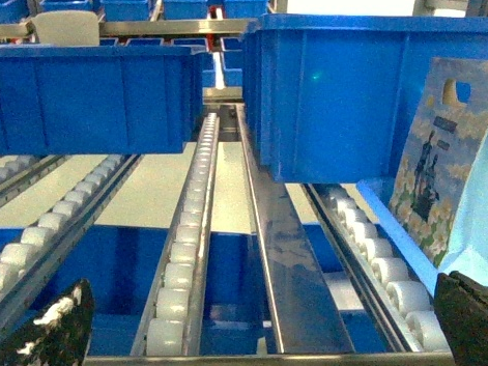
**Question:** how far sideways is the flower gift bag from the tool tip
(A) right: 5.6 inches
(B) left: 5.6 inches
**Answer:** A

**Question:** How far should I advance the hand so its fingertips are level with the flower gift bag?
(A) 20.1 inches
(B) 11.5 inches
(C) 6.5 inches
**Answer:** C

